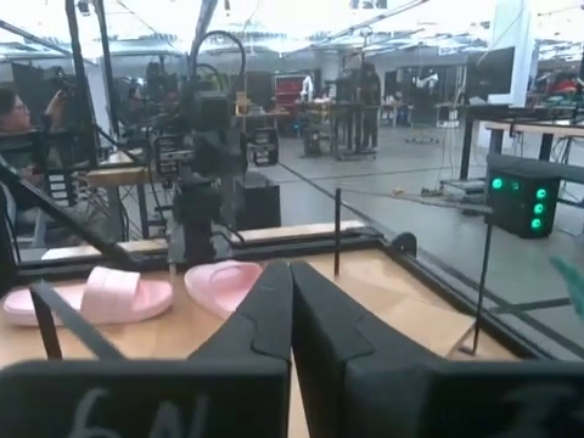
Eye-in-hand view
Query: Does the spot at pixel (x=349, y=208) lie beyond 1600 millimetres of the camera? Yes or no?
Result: Yes
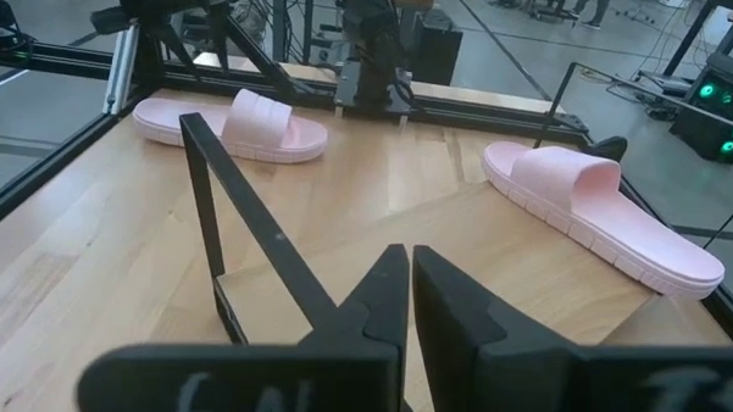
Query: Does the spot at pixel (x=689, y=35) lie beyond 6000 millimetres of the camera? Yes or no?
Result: No
